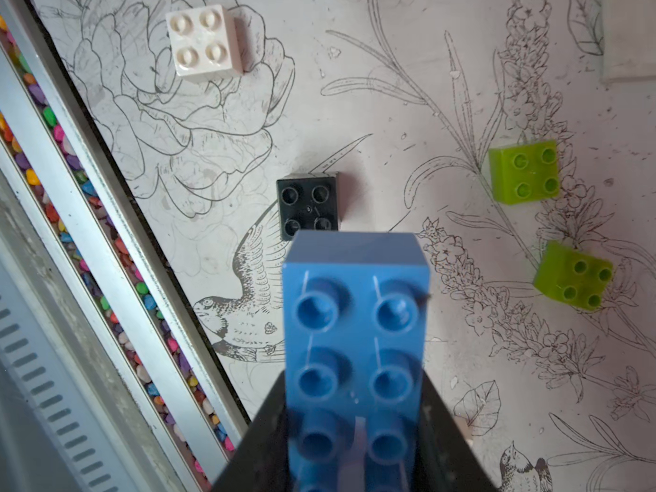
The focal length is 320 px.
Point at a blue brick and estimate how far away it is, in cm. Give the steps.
Pixel: (354, 277)
Endpoints: (286, 363), (421, 363)
Span in pixels = 421 - 286 = 135 px
Actual span ≈ 3.0 cm
Distance = focal length × actual span / span in pixels = 320 × 3.0 / 135 = 7.1 cm
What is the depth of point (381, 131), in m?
0.202
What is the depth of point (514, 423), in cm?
23.4
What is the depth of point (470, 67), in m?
0.196
